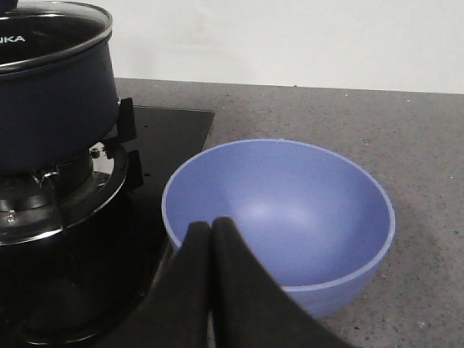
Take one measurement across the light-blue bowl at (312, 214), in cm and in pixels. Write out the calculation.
Real size ≈ 14.6 cm
Edge pixels: (181, 165), (379, 261)
Size in pixels = √((379 - 181)² + (261 - 165)²) = 220 px
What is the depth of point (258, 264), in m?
0.09
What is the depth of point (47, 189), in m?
0.32
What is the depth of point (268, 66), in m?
0.59
